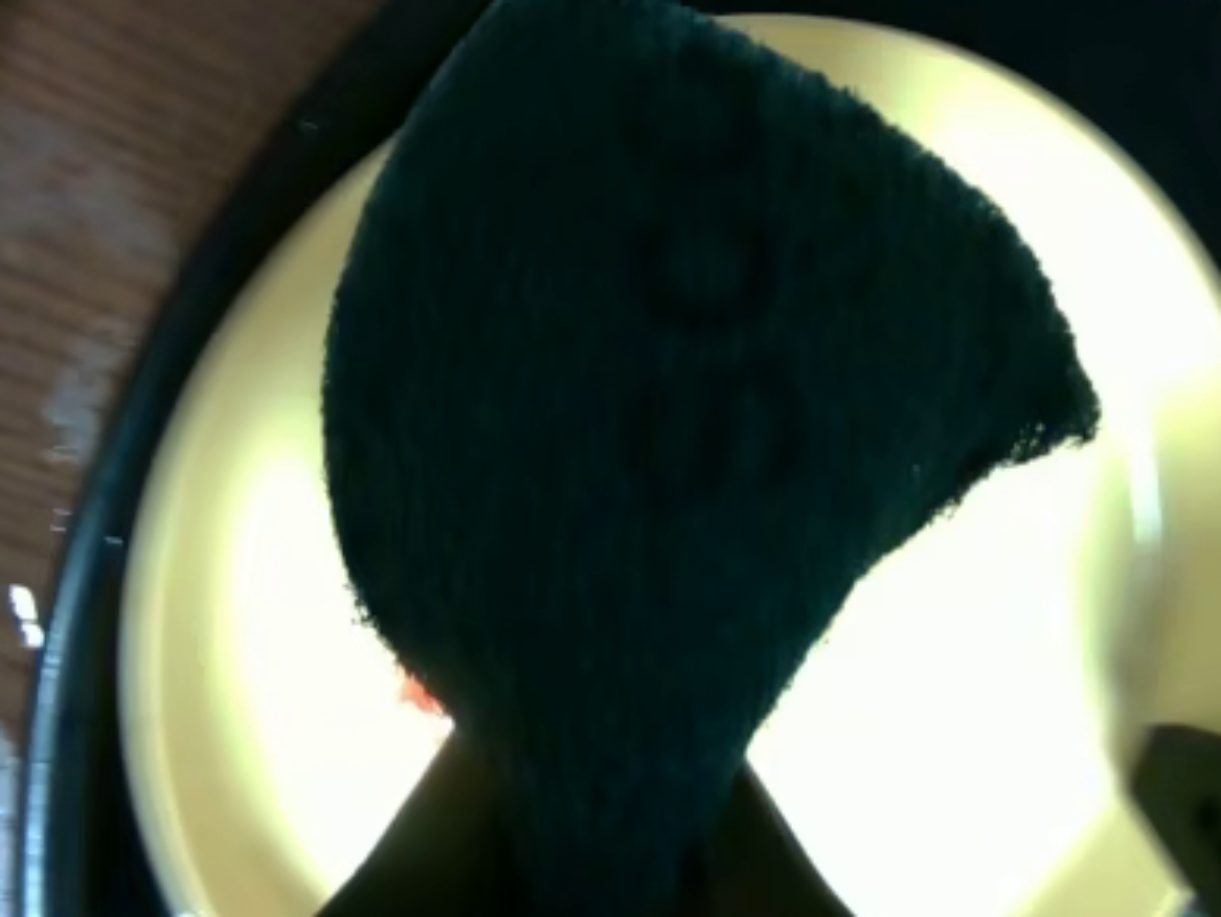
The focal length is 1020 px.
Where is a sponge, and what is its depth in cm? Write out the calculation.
Position in the image: (701, 343)
Endpoints: (398, 654), (881, 121)
Apparent size = √((881 - 398)² + (654 - 121)²) = 719 px
True size ≈ 5.4 cm
Depth = focal length × true size / apparent size = 1020 × 5.4 / 719 = 7.7 cm
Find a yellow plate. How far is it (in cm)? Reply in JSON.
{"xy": [1093, 588], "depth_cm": 20.4}
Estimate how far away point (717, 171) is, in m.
0.074
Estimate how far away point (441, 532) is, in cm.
7.5
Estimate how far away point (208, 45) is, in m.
0.151
